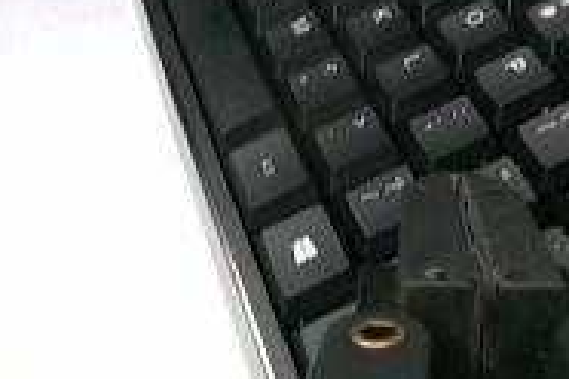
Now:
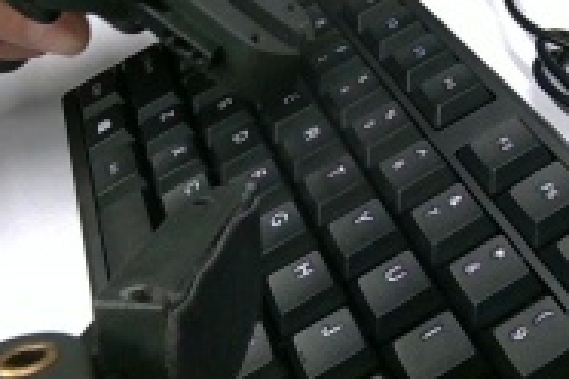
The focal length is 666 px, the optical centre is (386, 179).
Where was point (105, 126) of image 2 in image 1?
out of view
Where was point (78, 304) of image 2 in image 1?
out of view
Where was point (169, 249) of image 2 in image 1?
on the gripper
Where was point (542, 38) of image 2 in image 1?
out of view
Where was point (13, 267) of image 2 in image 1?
out of view
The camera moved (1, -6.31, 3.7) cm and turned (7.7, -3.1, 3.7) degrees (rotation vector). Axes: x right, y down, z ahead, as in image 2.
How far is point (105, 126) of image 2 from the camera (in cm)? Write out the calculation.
Match in image 1: out of view, so can't triangulate
Depth by eye ≈ 22.3 cm
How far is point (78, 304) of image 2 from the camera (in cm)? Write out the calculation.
Match in image 1: out of view, so can't triangulate
Depth by eye ≈ 19.9 cm
